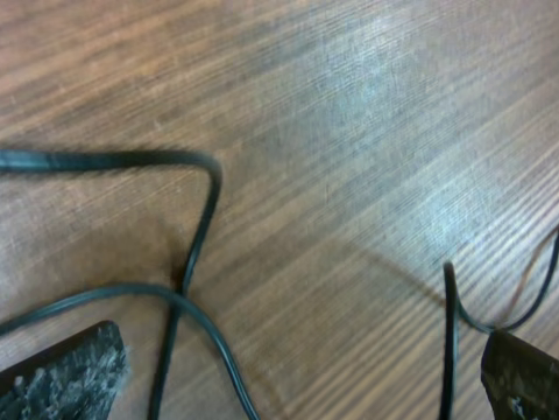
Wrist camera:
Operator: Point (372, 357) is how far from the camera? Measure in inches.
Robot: It's roughly 6.2 in from the lens.
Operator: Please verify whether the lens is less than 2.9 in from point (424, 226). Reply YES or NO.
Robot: NO.
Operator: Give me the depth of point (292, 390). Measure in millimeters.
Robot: I'd say 145 mm.
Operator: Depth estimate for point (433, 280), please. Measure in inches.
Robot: Roughly 6.7 in from the viewpoint.
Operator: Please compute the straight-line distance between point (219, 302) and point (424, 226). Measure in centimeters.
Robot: My estimate is 9.5 cm.
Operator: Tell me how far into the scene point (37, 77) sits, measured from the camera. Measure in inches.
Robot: 4.3 in from the camera.
